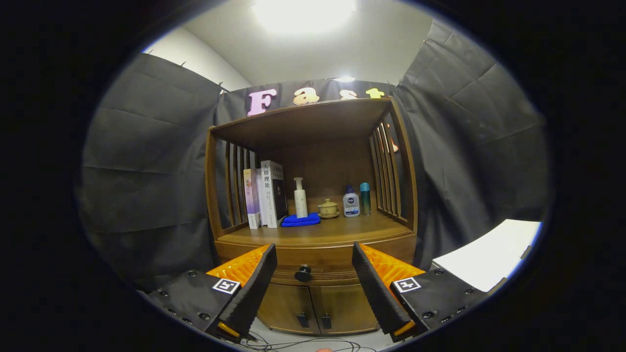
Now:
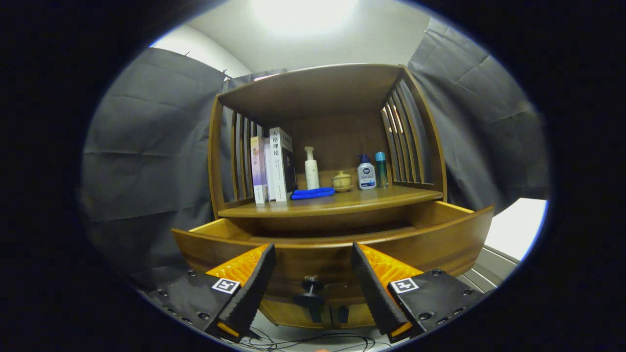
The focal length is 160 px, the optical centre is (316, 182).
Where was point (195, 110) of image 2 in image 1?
[191, 126]
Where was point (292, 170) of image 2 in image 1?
[282, 198]
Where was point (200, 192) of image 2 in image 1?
[198, 209]
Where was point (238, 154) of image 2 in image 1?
[233, 182]
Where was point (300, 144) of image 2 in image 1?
[290, 172]
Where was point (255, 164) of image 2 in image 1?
[248, 194]
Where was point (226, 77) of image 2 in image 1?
[222, 90]
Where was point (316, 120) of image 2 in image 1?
[306, 147]
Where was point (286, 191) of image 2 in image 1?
[277, 219]
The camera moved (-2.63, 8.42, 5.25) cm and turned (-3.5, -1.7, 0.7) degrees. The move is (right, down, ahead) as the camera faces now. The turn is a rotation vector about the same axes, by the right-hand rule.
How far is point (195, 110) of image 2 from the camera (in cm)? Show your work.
Match in image 1: (191, 126)
Lens distortion: too large to triangulate
Estimated depth ≈ 82.2 cm
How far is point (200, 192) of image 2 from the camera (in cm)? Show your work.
Match in image 1: (198, 209)
Lens distortion: too large to triangulate
Estimated depth ≈ 82.0 cm
